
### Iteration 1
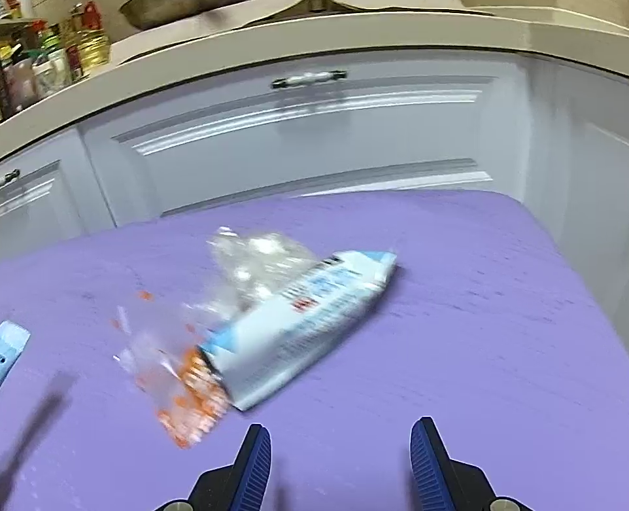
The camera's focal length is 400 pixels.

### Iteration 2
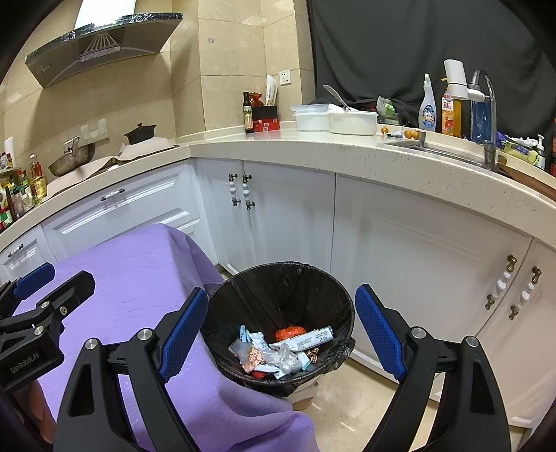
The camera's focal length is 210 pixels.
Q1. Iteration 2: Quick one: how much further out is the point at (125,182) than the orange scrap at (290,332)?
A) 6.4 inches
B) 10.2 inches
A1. B) 10.2 inches

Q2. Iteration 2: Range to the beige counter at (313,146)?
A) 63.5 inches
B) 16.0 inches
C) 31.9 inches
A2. B) 16.0 inches

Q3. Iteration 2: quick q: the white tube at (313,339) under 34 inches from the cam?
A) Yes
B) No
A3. A) Yes

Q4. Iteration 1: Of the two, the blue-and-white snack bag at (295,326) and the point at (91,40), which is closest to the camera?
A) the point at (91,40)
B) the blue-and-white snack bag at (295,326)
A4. B) the blue-and-white snack bag at (295,326)

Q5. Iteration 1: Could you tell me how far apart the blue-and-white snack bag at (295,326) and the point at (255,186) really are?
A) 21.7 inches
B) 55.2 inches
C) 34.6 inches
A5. A) 21.7 inches

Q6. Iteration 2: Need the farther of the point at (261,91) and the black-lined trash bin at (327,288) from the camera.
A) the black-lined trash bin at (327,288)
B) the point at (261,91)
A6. B) the point at (261,91)

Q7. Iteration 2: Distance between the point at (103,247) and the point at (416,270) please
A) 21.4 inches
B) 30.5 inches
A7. B) 30.5 inches

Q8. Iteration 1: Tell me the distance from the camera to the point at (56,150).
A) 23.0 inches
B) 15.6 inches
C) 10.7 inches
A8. A) 23.0 inches

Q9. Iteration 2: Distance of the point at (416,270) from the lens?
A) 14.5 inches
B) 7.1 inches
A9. A) 14.5 inches

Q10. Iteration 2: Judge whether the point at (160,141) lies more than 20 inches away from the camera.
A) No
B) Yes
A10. B) Yes

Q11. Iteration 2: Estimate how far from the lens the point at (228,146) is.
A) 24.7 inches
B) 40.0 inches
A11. A) 24.7 inches

